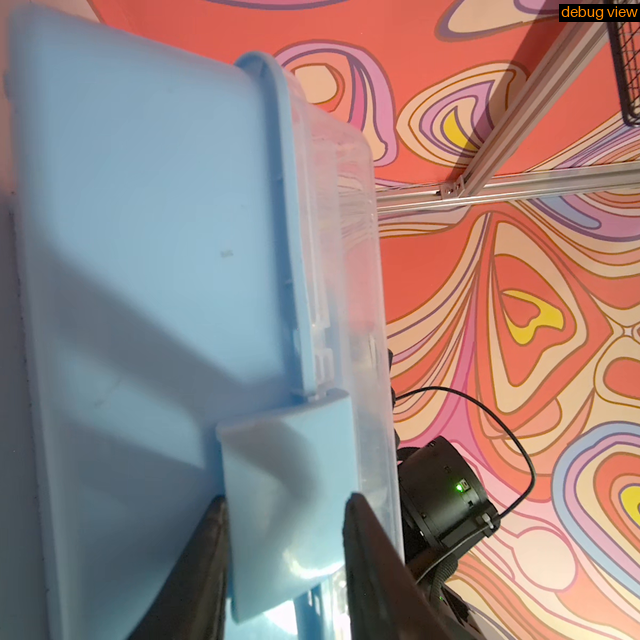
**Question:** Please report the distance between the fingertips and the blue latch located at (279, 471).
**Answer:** 0.5 in

